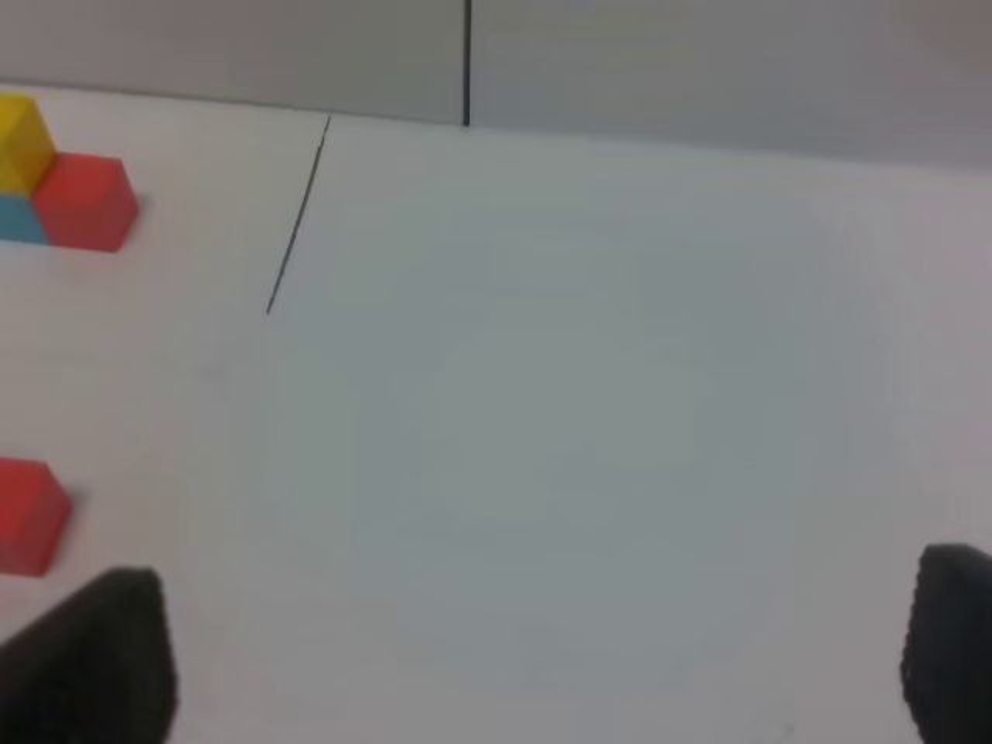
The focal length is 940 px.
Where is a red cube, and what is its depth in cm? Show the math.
Pixel: (22, 515)
Edges: (36, 461), (36, 575)
Apparent size = 575 - 461 = 114 px
Actual size ~ 5.4 cm
Distance = focal length * actual size / apparent size = 940 * 5.4 / 114 = 44.5 cm
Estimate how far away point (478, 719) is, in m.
0.415
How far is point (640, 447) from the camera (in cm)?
50.7
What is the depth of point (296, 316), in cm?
55.7
